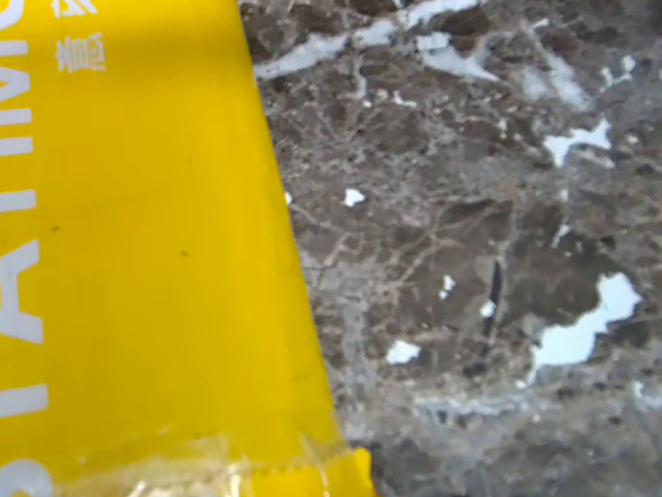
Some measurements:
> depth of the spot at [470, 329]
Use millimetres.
137 millimetres.
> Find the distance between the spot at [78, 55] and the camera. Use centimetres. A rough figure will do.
Its depth is about 10 centimetres.
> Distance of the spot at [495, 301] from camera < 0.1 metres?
no
